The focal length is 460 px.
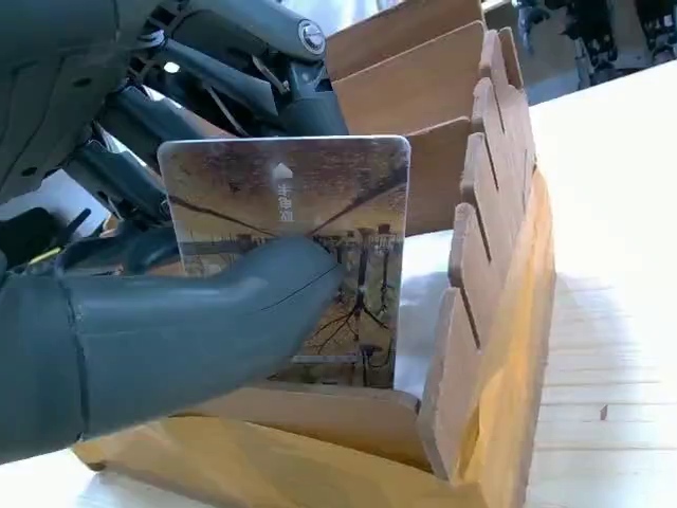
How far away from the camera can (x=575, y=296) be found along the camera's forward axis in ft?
0.701

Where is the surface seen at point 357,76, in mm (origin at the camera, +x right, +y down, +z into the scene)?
(8, -80, 210)

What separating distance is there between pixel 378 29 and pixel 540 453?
0.617 ft

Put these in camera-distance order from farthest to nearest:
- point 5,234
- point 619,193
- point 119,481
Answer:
1. point 5,234
2. point 619,193
3. point 119,481

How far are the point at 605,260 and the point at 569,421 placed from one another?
98mm

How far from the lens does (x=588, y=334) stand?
191mm

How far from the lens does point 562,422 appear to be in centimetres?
16.1

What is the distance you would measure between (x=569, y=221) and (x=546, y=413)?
13.9cm

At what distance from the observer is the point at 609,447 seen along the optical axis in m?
0.149

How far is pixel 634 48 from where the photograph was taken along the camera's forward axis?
1.938 metres

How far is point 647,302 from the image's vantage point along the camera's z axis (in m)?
0.195

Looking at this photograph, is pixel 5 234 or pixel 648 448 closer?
pixel 648 448

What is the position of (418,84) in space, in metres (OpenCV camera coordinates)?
(0.034, -0.074, 0.204)

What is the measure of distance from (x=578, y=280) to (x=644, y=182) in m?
0.100

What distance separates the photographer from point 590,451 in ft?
0.491

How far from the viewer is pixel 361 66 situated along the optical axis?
22.8cm

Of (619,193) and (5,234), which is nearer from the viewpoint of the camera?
(619,193)
